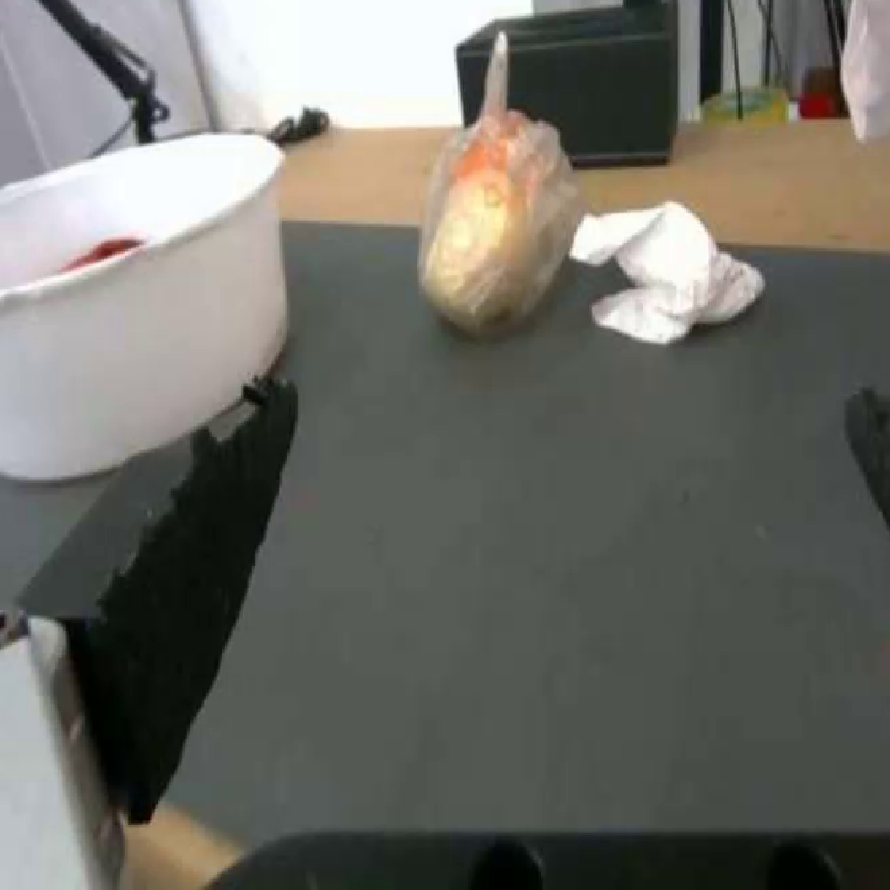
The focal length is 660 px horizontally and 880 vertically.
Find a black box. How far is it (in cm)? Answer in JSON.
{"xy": [592, 72], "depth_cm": 59.2}
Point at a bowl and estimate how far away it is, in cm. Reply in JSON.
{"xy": [66, 372], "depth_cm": 31.6}
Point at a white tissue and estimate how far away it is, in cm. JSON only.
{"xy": [687, 278], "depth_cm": 36.7}
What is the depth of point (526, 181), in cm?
39.9
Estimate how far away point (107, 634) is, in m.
0.073
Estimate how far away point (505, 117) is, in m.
0.418
